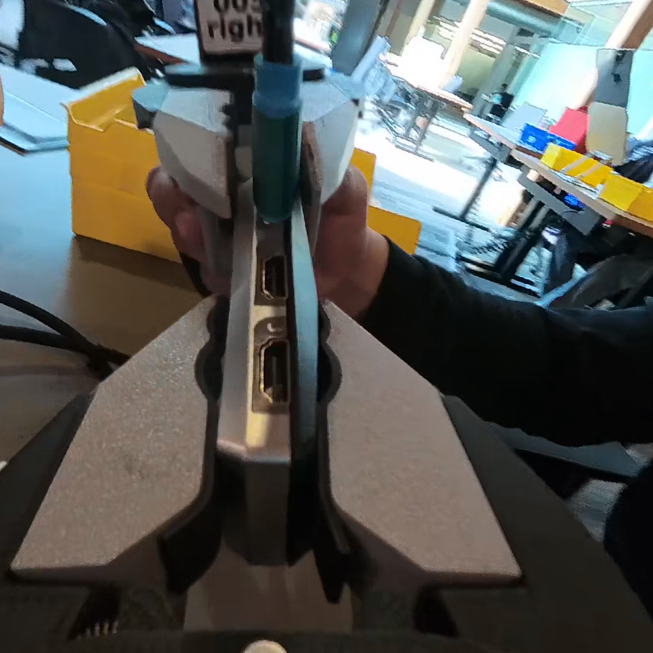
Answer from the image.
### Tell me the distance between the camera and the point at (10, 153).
45.4 cm

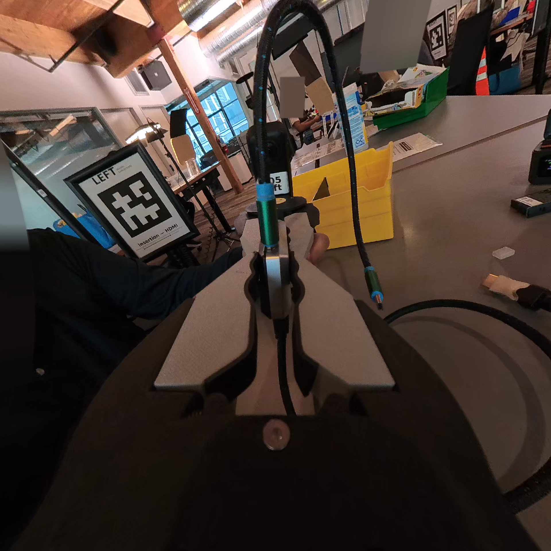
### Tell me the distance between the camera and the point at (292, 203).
27.0 cm

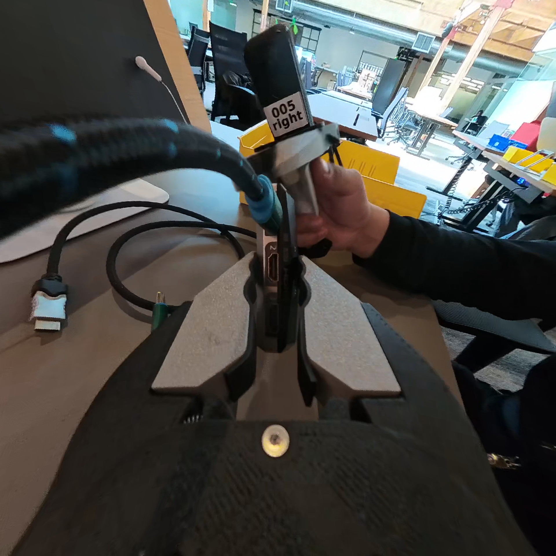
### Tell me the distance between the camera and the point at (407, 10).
482.5 cm

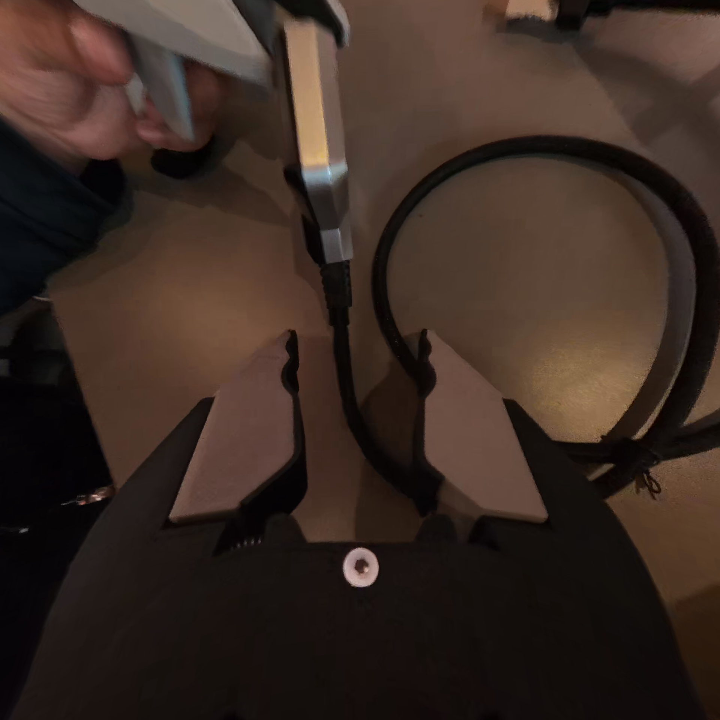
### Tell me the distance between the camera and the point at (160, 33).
8.6 cm

